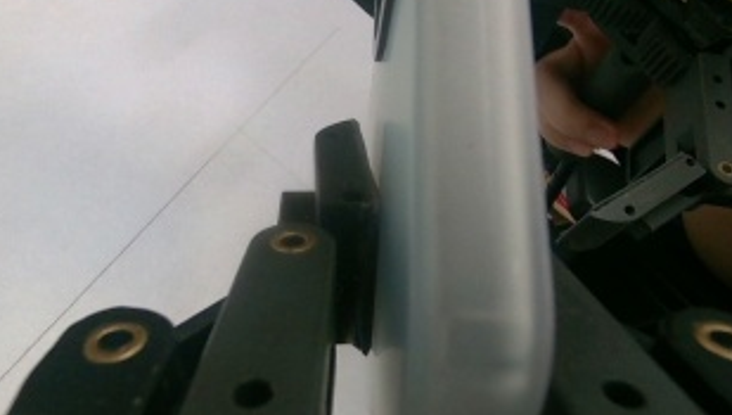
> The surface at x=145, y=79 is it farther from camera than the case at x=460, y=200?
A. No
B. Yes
B. Yes
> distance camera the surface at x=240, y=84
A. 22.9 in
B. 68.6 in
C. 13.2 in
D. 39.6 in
C. 13.2 in
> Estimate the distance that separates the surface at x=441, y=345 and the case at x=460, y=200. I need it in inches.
0.7 in
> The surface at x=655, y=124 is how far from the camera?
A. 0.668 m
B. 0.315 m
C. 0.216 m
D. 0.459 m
C. 0.216 m
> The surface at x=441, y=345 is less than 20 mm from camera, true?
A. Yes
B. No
B. No
